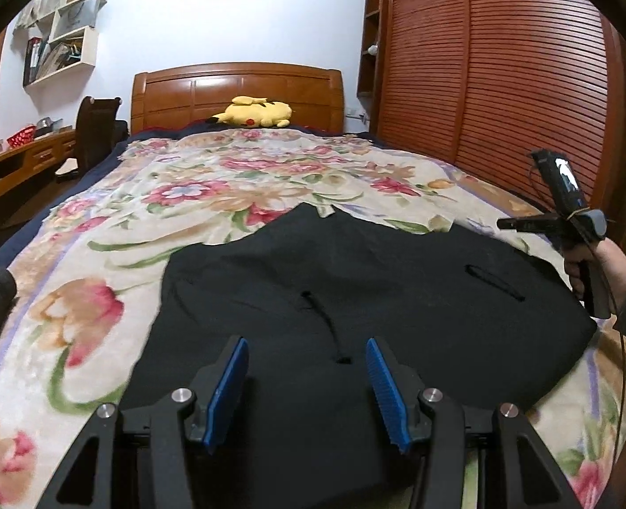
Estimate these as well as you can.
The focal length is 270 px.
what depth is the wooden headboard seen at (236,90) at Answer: 151 centimeters
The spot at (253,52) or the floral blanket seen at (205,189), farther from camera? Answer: The spot at (253,52)
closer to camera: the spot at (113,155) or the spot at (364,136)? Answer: The spot at (113,155)
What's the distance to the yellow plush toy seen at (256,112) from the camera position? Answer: 143 centimeters
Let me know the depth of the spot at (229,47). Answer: 141 centimeters
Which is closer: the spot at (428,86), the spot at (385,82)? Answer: The spot at (428,86)
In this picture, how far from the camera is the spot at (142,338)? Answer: 21 centimeters
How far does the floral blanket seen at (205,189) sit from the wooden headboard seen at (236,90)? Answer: 134 centimeters
